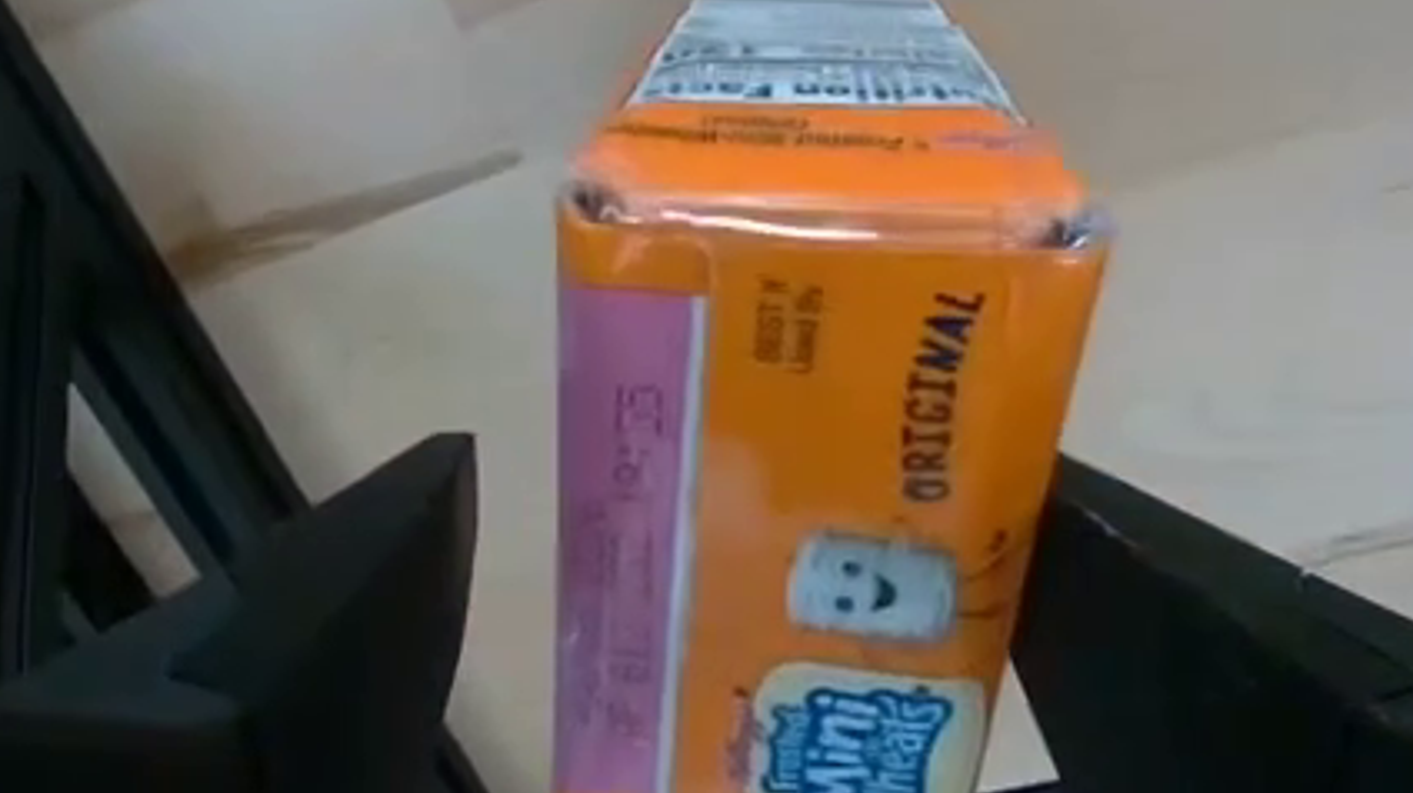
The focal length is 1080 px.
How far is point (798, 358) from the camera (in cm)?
8.6
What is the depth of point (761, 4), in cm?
15.9
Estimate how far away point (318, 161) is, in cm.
22.0
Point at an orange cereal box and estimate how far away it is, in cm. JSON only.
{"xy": [821, 458], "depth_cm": 8.9}
